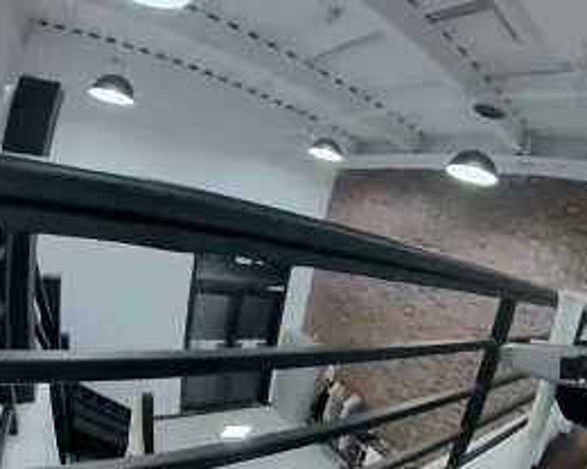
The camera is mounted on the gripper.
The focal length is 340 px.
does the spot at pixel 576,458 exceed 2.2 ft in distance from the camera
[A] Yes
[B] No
[A] Yes
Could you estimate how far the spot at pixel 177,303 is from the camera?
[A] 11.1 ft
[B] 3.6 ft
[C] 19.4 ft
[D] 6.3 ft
[C] 19.4 ft
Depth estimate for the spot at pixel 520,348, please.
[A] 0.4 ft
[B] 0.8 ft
[B] 0.8 ft
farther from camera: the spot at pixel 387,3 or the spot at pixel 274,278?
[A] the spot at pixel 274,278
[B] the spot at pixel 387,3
[A] the spot at pixel 274,278
